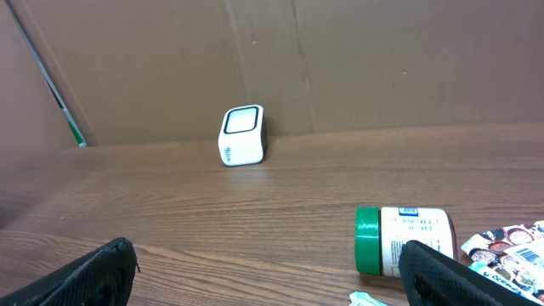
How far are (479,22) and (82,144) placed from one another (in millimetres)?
1219

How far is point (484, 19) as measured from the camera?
1.517 ft

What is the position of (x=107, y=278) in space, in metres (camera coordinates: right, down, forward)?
(-0.047, 0.037, 0.080)

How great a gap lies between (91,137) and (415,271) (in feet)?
3.737

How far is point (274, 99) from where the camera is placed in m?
0.658

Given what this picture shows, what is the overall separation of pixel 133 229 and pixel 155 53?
0.474m

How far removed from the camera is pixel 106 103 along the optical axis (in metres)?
0.874

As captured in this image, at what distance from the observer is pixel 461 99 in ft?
1.733

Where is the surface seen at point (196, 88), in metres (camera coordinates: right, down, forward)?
(-0.190, -0.164, 0.720)

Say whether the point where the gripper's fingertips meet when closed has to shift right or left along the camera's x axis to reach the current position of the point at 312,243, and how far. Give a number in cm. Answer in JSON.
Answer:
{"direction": "right", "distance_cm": 5.3}

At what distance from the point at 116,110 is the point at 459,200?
92.0cm

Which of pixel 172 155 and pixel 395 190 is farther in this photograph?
pixel 172 155

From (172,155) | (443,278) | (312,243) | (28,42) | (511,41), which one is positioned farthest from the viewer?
(28,42)

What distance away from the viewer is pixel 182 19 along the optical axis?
642mm

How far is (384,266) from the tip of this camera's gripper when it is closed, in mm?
207

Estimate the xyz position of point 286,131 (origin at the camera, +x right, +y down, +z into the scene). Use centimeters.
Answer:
(4.1, -5.1, 68.8)

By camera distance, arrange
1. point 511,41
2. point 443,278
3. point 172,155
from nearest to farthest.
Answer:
1. point 443,278
2. point 511,41
3. point 172,155

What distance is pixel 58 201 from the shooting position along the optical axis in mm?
596

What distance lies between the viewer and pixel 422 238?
242mm

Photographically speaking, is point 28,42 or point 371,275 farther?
point 28,42

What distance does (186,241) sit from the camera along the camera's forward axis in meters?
0.390

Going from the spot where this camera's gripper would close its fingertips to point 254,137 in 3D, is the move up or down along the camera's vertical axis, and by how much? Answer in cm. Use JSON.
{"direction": "up", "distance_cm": 6.4}

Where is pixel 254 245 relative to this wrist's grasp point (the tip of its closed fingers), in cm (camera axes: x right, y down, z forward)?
(-1.9, 8.6, 26.2)

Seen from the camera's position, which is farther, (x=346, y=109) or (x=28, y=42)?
(x=28, y=42)

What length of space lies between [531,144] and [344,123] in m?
0.316

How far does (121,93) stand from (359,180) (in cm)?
74.0

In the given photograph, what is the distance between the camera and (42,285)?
0.062 metres
